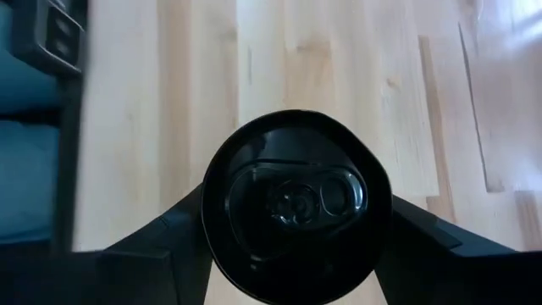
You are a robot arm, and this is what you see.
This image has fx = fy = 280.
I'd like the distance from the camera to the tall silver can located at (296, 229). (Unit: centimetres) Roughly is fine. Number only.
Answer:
8
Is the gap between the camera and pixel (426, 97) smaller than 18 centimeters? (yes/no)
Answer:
no
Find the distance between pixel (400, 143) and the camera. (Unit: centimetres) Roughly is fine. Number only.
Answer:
25
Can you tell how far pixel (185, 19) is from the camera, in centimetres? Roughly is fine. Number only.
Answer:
26
